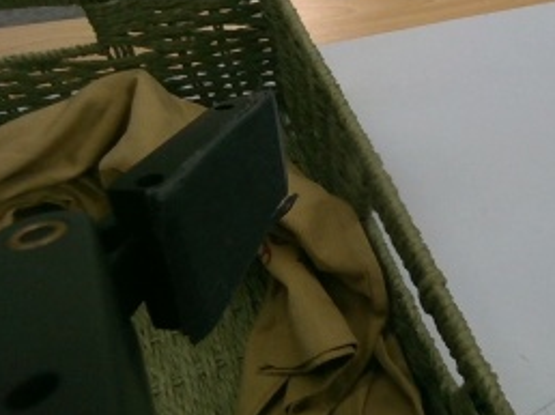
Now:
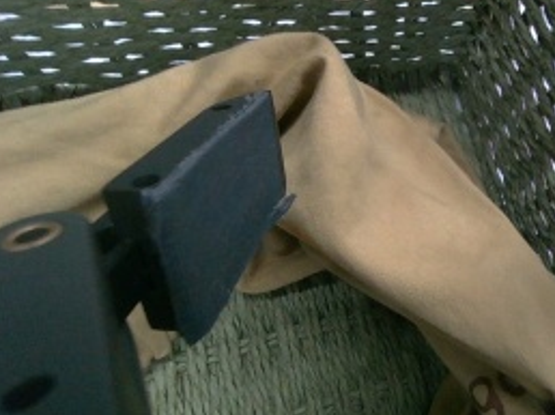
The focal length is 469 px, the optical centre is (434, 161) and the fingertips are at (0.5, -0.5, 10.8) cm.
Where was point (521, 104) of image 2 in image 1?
[314, 115]
